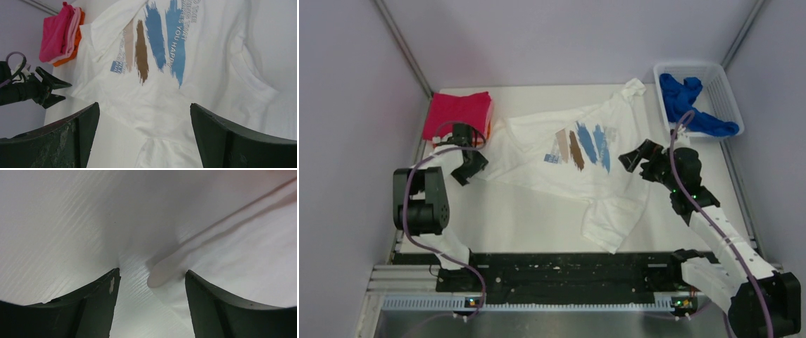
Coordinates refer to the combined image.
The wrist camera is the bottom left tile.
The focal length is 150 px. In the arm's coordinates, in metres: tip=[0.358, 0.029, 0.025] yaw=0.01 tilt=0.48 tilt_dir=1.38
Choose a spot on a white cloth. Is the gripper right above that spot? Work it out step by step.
White cloth: pixel (210, 240)
Going straight down, the gripper lands at: (150, 270)
Error right in the picture: about 0.057 m
Error up in the picture: about 0.031 m
Picture right, in the arm's axes = (cos(yaw), sin(yaw)) = (cos(0.01), sin(0.01)) = (1.000, 0.010)
Picture up, in the arm's axes = (-sin(yaw), cos(yaw)) = (-0.010, 1.000)
Move = error right * picture right + error up * picture up = 0.057 * (1.000, 0.010) + 0.031 * (-0.010, 1.000) = (0.057, 0.032) m
Goal = tip + move = (0.358, 0.029) + (0.057, 0.032) = (0.415, 0.061) m
Length of the move = sqrt(0.057^2 + 0.032^2) = 0.065 m
Lined up (within 0.02 m)? 0.065 >= 0.02, so no
